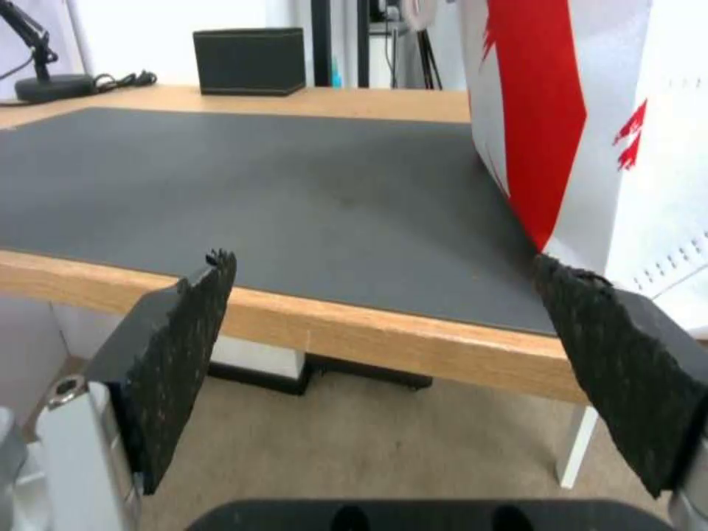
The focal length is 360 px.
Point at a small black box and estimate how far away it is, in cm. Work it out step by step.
Pixel: (240, 61)
Opposite edges: (197, 63), (304, 61)
Apparent span = √((304 - 197)² + (63 - 61)²) = 107 px
Physical span ≈ 22.5 cm
Depth = focal length × physical span / apparent span = 360 × 22.5 / 107 = 75.7 cm
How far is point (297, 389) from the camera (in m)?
1.22
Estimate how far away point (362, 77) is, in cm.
147.5
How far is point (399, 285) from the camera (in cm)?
24.6
